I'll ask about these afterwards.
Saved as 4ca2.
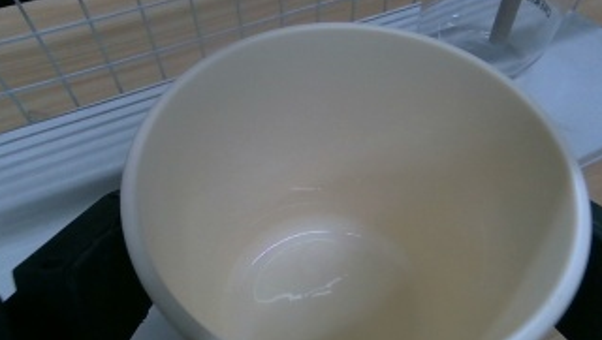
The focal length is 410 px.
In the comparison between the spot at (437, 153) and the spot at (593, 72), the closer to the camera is the spot at (437, 153).
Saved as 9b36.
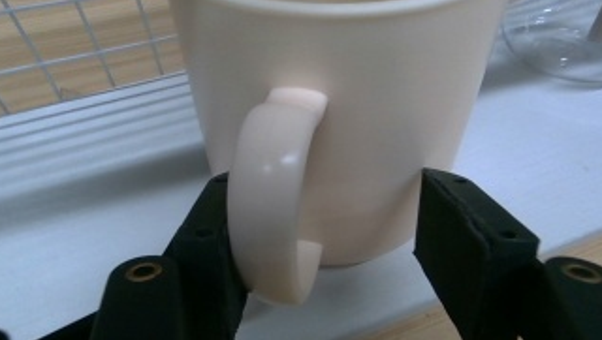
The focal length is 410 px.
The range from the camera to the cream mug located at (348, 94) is 3.1 inches.
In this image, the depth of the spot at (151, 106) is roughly 7.6 inches.
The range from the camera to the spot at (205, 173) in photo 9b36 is 6.5 inches.
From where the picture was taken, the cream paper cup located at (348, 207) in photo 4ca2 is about 5.6 inches away.
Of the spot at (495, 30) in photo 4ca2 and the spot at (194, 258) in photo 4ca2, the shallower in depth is the spot at (194, 258) in photo 4ca2.
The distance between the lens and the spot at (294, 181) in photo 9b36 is 2.7 inches.
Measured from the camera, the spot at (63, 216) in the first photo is 7.1 inches away.
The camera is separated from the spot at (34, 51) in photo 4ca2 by 11.2 inches.
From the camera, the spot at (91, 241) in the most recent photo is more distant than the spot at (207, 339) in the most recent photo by 2.9 inches.
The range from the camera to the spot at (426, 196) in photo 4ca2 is 4.6 inches.
